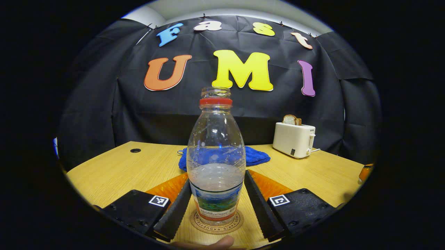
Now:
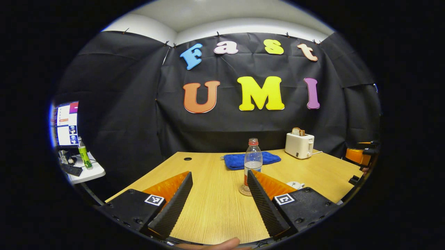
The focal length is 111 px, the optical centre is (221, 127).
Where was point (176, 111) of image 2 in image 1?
[134, 89]
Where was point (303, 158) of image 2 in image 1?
[301, 158]
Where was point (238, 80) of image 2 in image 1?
[215, 53]
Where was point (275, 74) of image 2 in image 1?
[263, 51]
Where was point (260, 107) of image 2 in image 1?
[240, 85]
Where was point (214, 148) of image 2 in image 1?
[174, 138]
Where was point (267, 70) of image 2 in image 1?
[253, 47]
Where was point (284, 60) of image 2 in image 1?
[275, 41]
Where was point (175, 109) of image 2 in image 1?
[133, 87]
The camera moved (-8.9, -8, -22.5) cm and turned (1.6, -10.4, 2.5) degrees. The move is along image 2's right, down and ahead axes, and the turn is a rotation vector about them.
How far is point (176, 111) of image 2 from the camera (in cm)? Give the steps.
Match in image 1: (134, 89)
Lens distortion: too large to triangulate
Estimated depth ≈ 80.5 cm
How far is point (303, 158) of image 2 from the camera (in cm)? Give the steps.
Match in image 1: (301, 158)
Lens distortion: too large to triangulate
Estimated depth ≈ 53.3 cm
